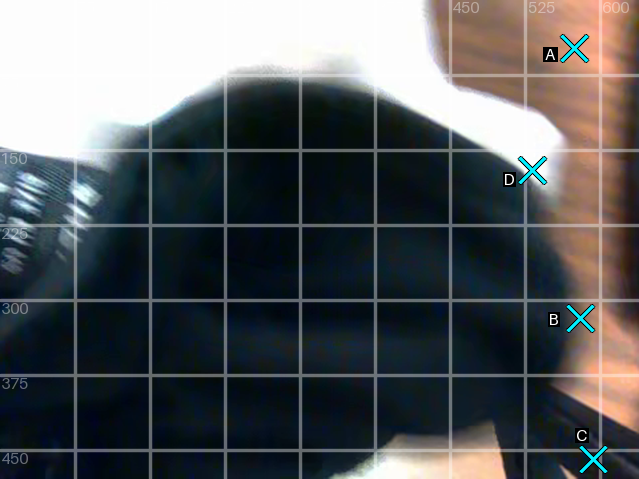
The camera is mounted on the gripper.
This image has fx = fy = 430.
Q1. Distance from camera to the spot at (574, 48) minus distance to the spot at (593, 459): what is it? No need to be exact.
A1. 4 centimetres

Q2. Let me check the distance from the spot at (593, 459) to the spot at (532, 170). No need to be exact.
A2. 7 centimetres

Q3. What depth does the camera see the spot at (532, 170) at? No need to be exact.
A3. 11 centimetres

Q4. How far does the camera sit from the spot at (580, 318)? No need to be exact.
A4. 12 centimetres

